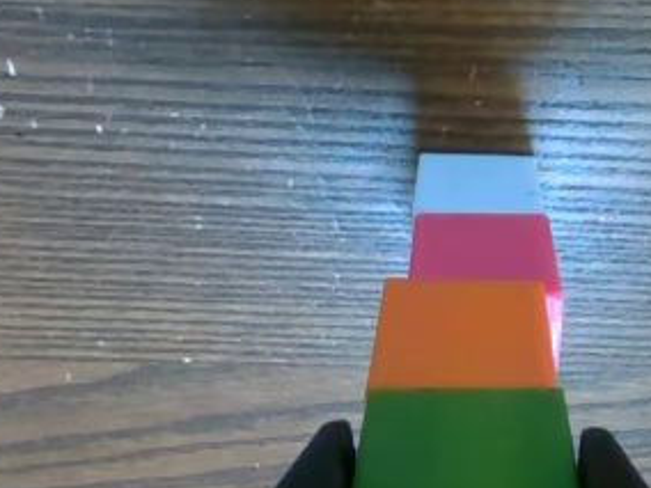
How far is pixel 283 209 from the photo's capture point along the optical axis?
0.176 meters

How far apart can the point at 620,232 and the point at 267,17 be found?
0.090m

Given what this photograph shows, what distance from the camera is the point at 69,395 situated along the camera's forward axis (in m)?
0.216

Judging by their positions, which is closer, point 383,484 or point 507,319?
point 383,484

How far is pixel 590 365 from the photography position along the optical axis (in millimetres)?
186

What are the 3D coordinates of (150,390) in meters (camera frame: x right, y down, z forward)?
(-0.045, 0.039, 0.211)

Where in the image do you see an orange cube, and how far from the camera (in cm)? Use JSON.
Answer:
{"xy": [466, 333], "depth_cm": 10.3}

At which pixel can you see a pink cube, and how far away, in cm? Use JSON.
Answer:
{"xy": [484, 246], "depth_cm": 13.1}

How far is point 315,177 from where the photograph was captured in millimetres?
170

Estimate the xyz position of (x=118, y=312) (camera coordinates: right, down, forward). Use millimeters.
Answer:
(-49, 17, 198)

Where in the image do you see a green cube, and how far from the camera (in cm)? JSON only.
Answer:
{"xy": [461, 470], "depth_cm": 8.2}

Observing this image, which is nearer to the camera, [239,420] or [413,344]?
[413,344]

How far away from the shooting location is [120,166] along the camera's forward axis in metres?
0.176

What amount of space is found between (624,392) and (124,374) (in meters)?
0.131

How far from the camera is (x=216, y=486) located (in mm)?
228

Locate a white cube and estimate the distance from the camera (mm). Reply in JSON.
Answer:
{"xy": [475, 182], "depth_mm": 152}

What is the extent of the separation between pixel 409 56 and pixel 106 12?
0.060m

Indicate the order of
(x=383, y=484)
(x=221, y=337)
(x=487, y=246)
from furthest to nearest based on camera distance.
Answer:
(x=221, y=337) → (x=487, y=246) → (x=383, y=484)

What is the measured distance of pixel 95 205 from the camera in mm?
183

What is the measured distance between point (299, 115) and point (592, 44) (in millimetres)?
63

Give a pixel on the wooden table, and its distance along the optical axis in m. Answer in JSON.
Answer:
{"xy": [19, 161], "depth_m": 0.180}

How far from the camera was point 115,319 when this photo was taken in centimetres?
20.0
